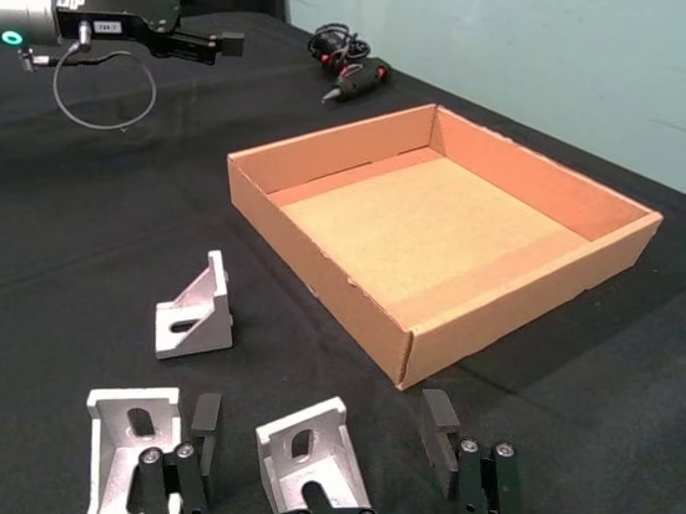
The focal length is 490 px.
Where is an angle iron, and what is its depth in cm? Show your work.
Pixel: (311, 463)
Opposite edges: (261, 477), (354, 452)
Size in the image = √((354 − 261)² + (477 − 452)²) = 96 px
True size ≈ 3.7 cm
Distance = focal length × true size / size in the image = 490 × 3.7 / 96 = 18.9 cm
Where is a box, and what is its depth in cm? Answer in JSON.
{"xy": [312, 267], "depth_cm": 28.4}
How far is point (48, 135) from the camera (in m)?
0.47
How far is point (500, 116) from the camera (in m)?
0.51
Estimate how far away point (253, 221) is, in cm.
34.9
